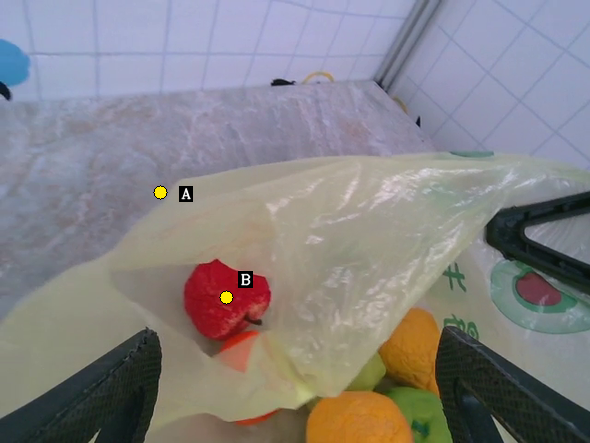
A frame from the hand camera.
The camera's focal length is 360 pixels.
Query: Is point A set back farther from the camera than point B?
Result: Yes.
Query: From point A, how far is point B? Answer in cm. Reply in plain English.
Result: Around 15.9 cm, point to point.
